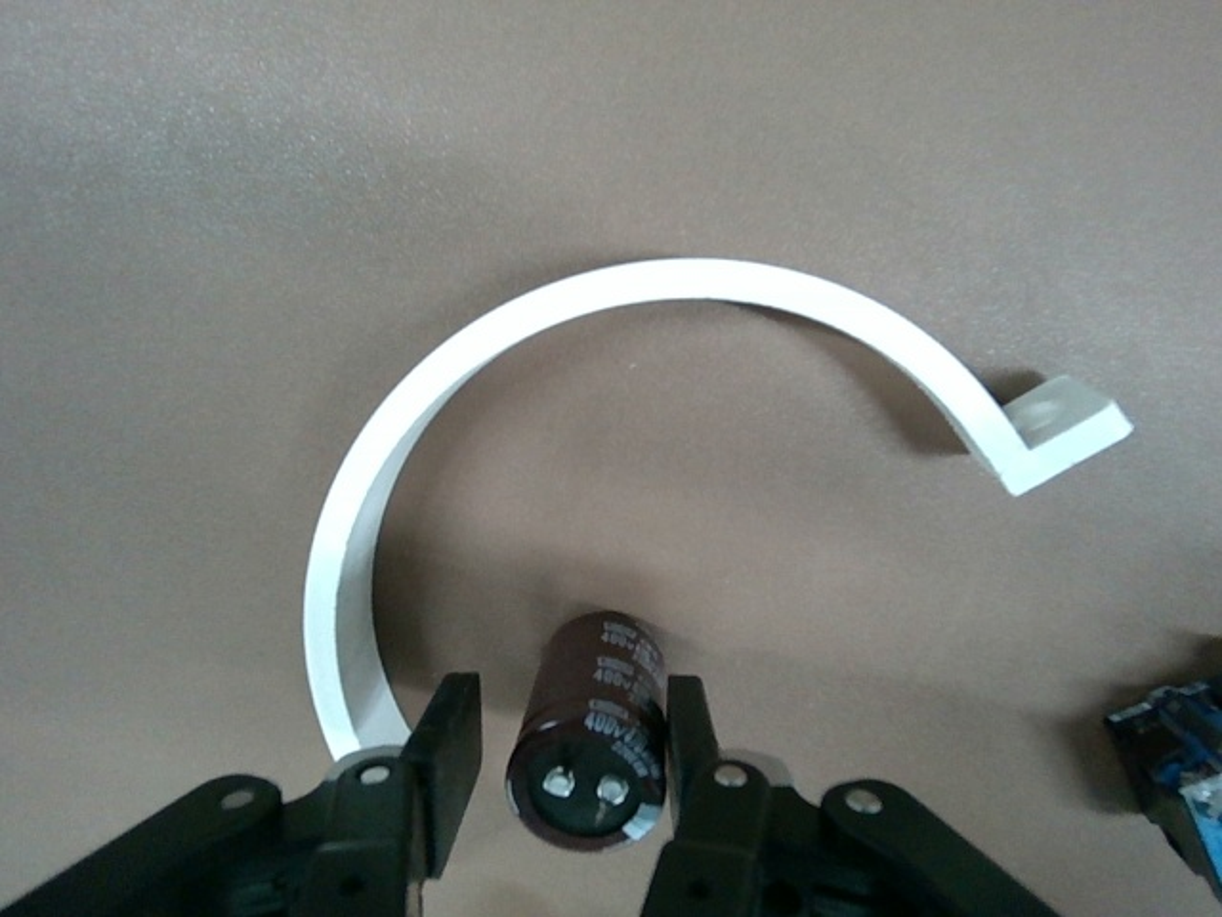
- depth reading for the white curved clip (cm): 14
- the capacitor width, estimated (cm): 3
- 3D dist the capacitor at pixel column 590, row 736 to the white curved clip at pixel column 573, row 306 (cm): 8
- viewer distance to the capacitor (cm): 13
